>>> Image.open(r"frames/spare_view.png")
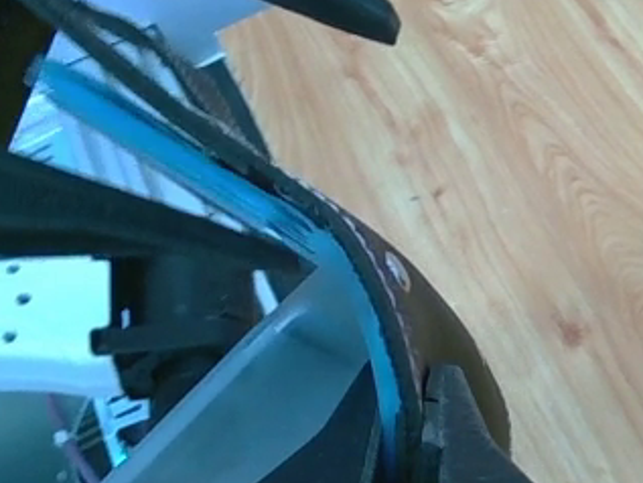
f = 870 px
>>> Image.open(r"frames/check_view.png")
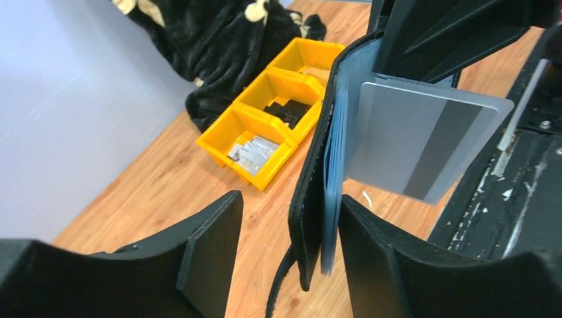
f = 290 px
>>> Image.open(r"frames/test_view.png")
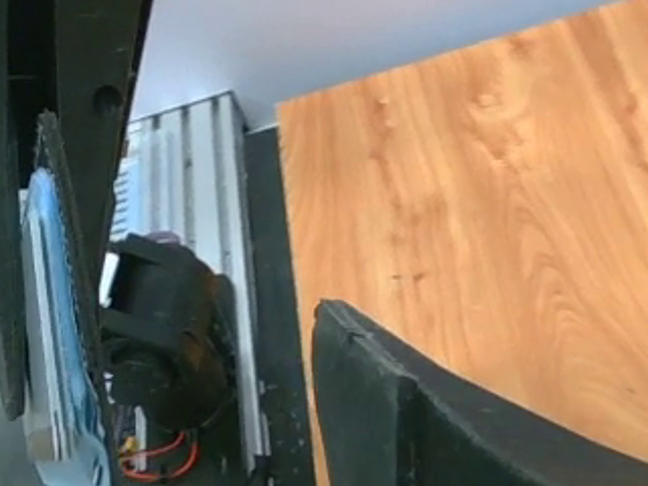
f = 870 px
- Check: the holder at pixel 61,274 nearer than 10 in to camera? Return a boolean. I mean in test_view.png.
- true
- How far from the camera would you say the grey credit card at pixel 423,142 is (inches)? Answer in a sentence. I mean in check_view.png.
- The depth of the grey credit card at pixel 423,142 is 4.6 in.
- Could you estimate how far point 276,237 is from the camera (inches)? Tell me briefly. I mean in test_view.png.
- The camera sees point 276,237 at a depth of 27.7 in.
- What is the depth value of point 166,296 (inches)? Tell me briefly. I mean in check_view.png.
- The scene depth at point 166,296 is 2.6 in.
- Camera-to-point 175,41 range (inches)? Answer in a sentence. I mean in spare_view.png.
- Seen from the camera, point 175,41 lies at a depth of 28.2 in.
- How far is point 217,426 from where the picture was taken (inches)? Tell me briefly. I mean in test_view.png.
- The z-distance from the camera to point 217,426 is 23.5 in.
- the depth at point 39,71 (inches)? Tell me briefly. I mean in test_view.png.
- Point 39,71 lies at roughly 8.2 in from the camera.
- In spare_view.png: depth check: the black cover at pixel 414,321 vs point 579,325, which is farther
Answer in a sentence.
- Between the black cover at pixel 414,321 and point 579,325, the more distant from the lens is point 579,325.
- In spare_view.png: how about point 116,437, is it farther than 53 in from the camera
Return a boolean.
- false
